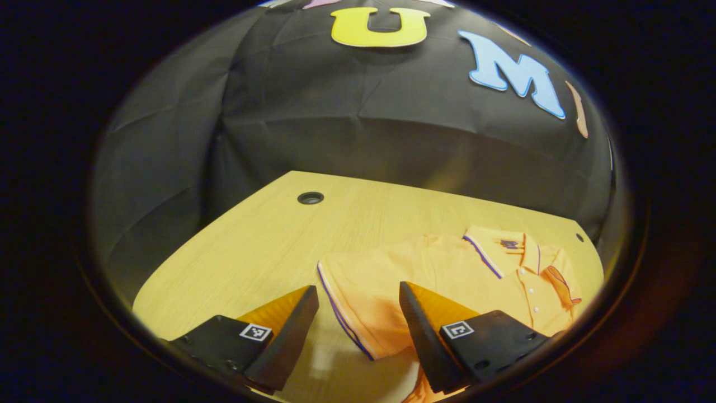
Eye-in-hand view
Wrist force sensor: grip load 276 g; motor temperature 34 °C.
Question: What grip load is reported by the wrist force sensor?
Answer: 276 g.

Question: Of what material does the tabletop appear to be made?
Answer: The tabletop appears to be made of light-coloured wood or a wood-effect laminate.

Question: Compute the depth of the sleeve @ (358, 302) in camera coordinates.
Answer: 16.0 cm

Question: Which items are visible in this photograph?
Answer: A polo shirt, a table, gripper fingers, dark cloth and coloured letters.

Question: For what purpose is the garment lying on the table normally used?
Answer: Wearing on the upper body.

